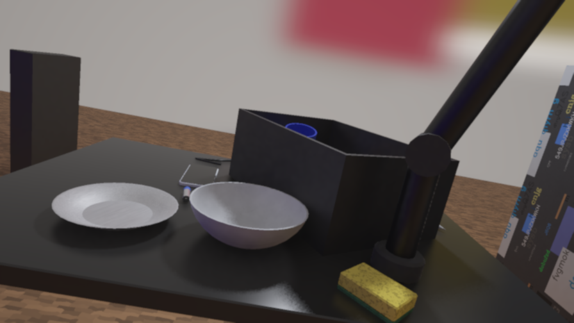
If I'm looking through this camera, how far away is the sponge near [377, 293]? (in cm) No need to be exact.
about 44cm
If I'm looking through this camera, how far away is the phone near [198, 175]? (in cm) No need to be exact.
about 80cm
For point [510, 43] and point [122, 229], which is farther from the camera?
point [122, 229]
I'd like the distance from the camera to the plate near [114, 206]. (in cm) No need to be exact.
about 58cm
Work out how much farther point [84, 311] lies from the camera than point [110, 163] does. (in cm) No need to be exact.
about 49cm
What's the z-distance of point [155, 146] from the camera? (in cm) No need to be exact.
about 101cm
